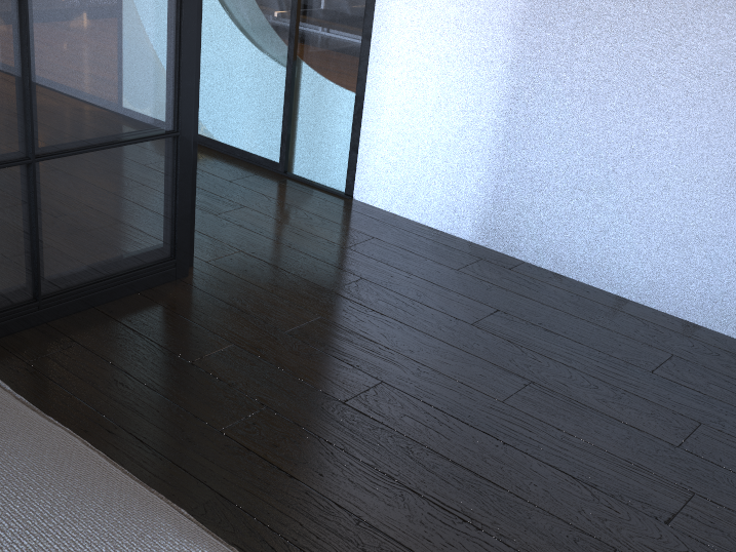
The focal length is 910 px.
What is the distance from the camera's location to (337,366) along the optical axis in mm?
2276

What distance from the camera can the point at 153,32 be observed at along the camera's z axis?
2.29 m

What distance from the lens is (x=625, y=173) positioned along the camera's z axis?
2.79 metres

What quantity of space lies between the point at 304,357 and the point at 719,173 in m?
1.28

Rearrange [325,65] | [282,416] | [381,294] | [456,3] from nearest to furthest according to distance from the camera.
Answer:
1. [282,416]
2. [381,294]
3. [456,3]
4. [325,65]

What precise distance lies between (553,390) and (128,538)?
1431mm

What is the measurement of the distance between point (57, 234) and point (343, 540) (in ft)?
3.65

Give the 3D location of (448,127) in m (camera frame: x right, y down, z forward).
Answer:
(0.27, -0.50, 3.14)

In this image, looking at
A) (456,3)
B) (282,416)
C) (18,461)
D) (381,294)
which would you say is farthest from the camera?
(456,3)

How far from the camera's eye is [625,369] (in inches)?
96.3

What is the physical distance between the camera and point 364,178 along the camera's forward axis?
3417 millimetres

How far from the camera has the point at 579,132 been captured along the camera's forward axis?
112 inches

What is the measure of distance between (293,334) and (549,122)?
43.7 inches

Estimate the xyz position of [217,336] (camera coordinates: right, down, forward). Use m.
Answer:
(-0.39, 0.16, 2.35)

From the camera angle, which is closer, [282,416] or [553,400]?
[282,416]

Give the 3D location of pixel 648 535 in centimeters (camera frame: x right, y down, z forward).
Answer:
(55, 51, 181)

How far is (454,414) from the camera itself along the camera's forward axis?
2.14 meters

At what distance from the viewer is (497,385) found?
2.29 meters

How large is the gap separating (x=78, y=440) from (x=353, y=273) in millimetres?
1604

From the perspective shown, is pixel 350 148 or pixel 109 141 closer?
pixel 109 141

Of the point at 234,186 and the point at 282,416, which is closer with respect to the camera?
the point at 282,416

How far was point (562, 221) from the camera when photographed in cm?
296

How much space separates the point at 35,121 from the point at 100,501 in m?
1.24
